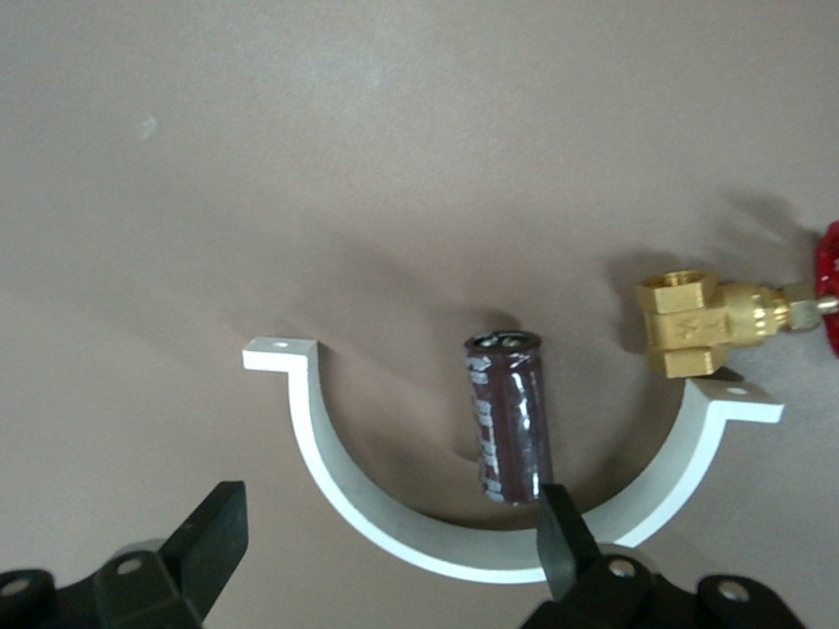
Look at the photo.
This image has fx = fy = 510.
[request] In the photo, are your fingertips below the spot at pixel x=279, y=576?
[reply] no
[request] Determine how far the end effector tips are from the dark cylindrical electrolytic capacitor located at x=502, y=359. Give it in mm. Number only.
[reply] 64
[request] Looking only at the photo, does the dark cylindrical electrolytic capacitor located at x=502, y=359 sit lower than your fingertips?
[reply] no
